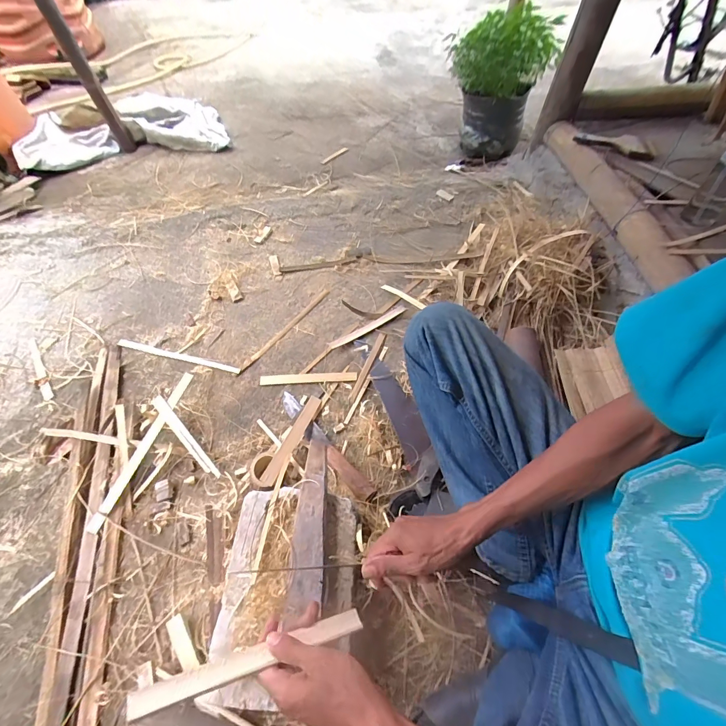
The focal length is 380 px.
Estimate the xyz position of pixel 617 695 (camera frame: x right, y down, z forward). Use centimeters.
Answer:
(24.6, 32.1, 36.2)

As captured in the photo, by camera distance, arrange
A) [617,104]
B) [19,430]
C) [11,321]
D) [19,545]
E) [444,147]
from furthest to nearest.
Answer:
1. [444,147]
2. [617,104]
3. [11,321]
4. [19,430]
5. [19,545]

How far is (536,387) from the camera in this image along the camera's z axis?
0.52 meters

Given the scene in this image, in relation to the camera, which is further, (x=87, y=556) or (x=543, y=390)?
(x=87, y=556)

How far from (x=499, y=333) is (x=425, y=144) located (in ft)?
3.40

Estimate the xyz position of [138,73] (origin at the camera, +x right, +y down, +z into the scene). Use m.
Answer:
(-1.204, -1.550, 2.007)

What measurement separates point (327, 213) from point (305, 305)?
1.317 feet

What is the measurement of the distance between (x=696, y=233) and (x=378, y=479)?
0.88 meters

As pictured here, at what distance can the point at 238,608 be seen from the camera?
55.5 cm

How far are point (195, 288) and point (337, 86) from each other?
1359 mm

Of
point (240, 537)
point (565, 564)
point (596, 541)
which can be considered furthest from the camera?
point (240, 537)

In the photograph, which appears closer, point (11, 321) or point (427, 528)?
point (427, 528)

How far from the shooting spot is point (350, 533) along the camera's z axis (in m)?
0.61

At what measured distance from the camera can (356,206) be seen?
4.036 ft

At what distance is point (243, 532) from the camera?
0.61 m

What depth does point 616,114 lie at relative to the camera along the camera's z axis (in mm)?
1102

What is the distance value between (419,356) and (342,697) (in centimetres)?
39.1

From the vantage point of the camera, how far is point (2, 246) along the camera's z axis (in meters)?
1.16

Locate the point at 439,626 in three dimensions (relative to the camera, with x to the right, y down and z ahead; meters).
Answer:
(0.117, 0.399, 0.568)

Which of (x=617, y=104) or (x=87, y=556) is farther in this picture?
(x=617, y=104)

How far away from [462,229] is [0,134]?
172.3 cm

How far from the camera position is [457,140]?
5.010 feet

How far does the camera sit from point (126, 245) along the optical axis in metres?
1.14
